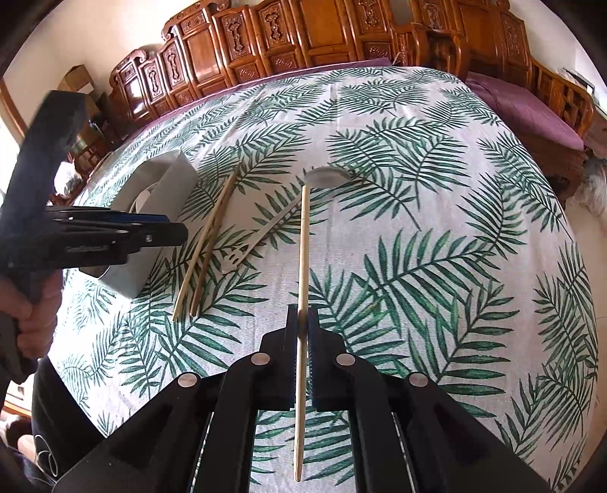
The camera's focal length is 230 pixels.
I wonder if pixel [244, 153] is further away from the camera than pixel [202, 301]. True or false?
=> True.
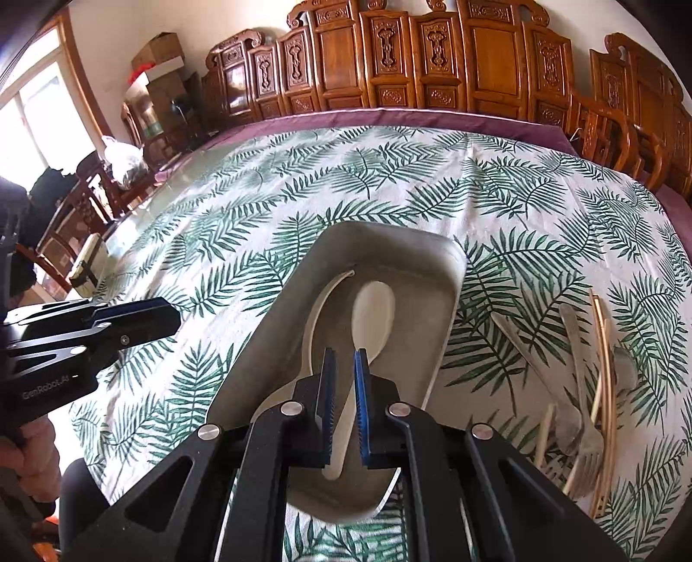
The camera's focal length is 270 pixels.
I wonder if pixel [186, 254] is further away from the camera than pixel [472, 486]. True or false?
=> True.
